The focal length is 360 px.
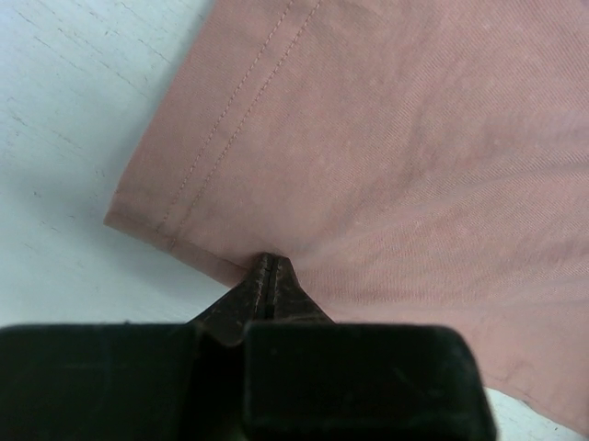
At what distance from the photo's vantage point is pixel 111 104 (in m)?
0.12

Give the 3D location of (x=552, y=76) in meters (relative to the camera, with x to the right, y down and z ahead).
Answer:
(0.092, -0.051, 0.124)

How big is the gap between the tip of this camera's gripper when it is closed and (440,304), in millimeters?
77

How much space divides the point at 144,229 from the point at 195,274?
0.03 metres

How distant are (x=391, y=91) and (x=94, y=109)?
10.0 cm

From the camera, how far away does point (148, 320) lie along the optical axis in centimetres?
15.7

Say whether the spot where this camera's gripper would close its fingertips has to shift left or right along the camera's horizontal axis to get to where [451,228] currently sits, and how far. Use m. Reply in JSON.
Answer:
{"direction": "right", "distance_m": 0.072}

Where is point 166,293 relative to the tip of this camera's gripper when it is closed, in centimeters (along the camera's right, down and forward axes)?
(-4.6, 1.3, 0.2)

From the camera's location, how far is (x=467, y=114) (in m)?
0.13

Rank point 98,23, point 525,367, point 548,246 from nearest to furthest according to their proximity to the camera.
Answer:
point 98,23, point 548,246, point 525,367

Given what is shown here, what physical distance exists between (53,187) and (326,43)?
10.8 cm

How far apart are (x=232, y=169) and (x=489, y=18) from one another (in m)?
0.10

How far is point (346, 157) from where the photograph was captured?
13.1 centimetres

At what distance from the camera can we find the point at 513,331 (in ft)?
0.58

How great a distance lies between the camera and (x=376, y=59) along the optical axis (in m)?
0.12

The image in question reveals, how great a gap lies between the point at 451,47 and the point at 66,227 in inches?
5.98

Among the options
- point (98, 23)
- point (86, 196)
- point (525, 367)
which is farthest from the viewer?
point (525, 367)

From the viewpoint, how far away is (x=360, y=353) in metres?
0.03

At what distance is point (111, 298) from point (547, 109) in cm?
18.3

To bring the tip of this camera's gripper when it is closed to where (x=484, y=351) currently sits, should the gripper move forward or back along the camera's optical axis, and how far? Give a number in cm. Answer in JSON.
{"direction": "forward", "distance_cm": 3.2}

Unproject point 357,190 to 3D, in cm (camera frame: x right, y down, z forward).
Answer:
(2.6, -1.3, 13.6)

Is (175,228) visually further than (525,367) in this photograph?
No

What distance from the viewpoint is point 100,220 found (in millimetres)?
136

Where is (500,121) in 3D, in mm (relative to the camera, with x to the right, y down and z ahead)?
(77, -37, 130)

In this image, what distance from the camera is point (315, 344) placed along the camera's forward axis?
33 millimetres

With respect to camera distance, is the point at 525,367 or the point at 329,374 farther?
the point at 525,367

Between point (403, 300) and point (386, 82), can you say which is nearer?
point (386, 82)
